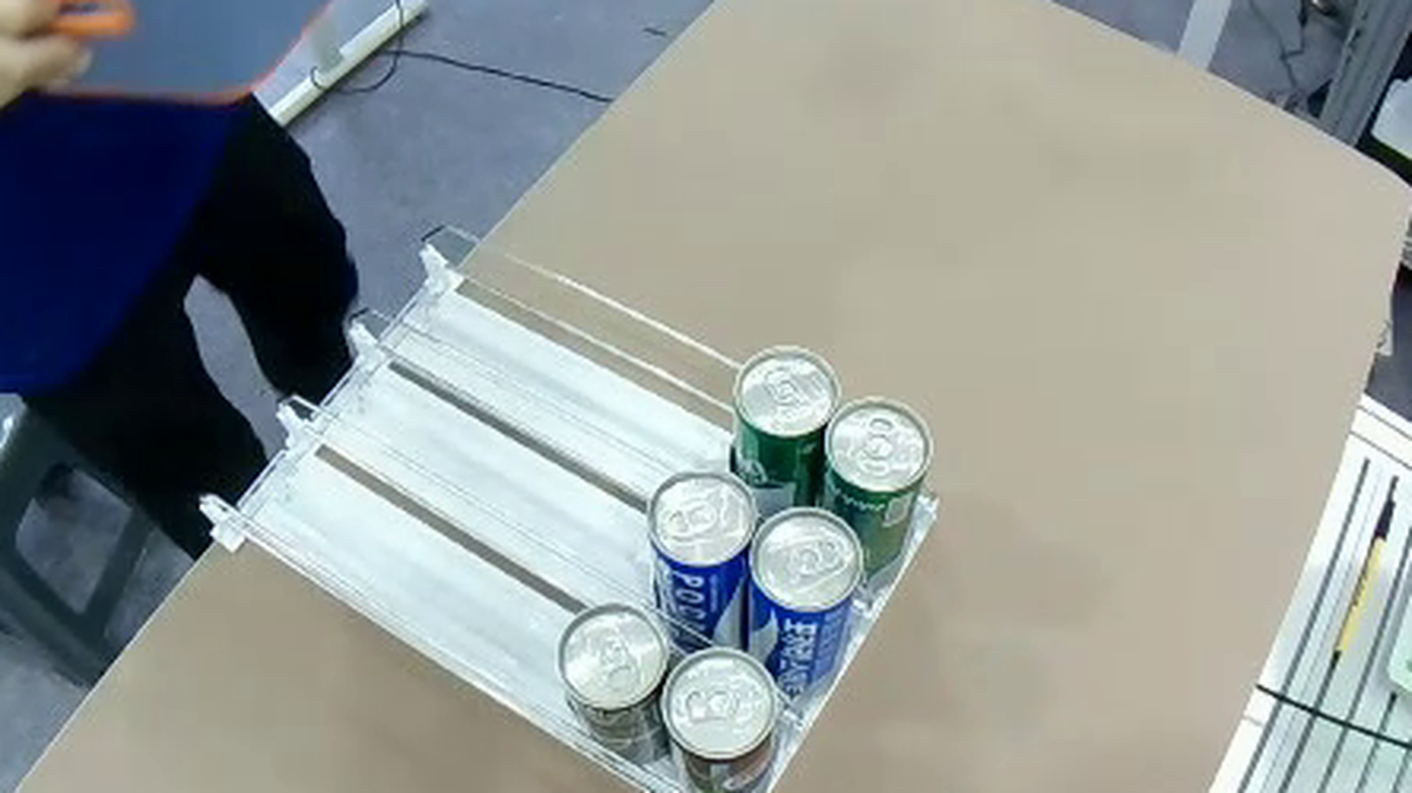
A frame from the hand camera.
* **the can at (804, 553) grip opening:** 4.4 centimetres
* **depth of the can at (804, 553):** 51.5 centimetres
